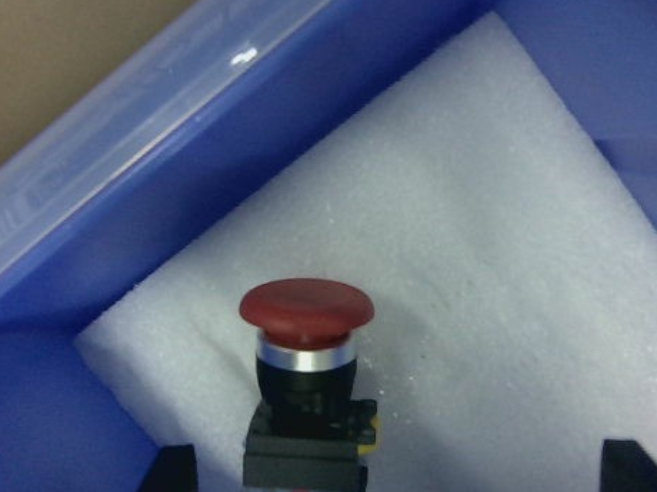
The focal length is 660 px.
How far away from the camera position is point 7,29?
0.232 meters

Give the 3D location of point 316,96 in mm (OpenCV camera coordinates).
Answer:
(-3, -42, 186)

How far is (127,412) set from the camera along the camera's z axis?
0.722ft

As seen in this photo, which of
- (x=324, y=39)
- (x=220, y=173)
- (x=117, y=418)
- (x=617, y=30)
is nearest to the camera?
(x=617, y=30)

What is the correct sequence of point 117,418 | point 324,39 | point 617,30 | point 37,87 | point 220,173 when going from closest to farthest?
point 617,30 < point 324,39 < point 220,173 < point 117,418 < point 37,87

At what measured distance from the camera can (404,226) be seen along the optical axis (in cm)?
20.7

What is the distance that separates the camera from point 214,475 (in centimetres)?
22.2

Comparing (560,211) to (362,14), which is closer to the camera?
(362,14)

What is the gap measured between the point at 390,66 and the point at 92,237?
0.098 metres

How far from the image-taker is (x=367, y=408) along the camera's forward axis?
0.203 m

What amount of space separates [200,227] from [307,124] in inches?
1.85

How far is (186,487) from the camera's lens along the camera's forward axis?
0.458 feet

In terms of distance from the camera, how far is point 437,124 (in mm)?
202

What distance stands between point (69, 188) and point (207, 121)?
0.135ft

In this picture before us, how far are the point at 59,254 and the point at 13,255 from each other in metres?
0.011

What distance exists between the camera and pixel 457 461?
0.710 feet

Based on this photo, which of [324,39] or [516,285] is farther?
[516,285]

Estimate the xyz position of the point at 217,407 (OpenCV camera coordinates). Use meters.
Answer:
(-0.036, 0.052, 0.217)

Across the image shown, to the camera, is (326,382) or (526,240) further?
(526,240)

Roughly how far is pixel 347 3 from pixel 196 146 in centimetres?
5.3

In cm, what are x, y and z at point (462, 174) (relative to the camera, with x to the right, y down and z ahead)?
(4.1, -2.2, 20.4)

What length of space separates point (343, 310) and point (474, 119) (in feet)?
0.239

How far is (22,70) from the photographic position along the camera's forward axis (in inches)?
9.21
